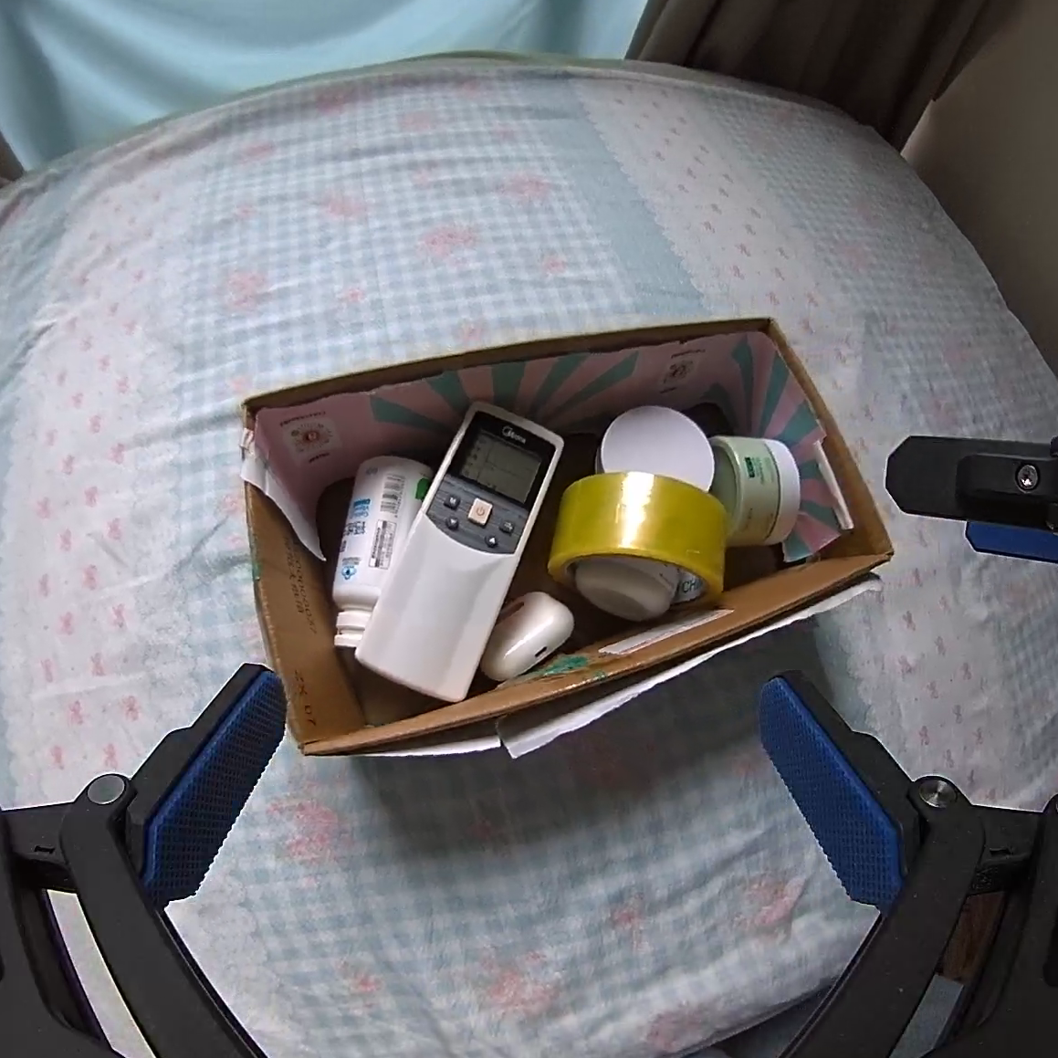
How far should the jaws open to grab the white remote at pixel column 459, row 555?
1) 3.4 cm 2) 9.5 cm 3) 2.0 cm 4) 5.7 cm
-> 4) 5.7 cm
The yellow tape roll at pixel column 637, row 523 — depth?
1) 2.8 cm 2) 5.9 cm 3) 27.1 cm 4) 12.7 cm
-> 3) 27.1 cm
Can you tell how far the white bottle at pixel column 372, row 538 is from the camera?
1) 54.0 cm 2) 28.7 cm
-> 2) 28.7 cm
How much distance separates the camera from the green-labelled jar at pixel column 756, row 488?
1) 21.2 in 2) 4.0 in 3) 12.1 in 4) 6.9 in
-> 3) 12.1 in
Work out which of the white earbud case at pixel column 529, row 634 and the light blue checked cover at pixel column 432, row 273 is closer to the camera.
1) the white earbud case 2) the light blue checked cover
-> 1) the white earbud case
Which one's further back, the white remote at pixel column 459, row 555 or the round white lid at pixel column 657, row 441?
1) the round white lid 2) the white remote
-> 1) the round white lid
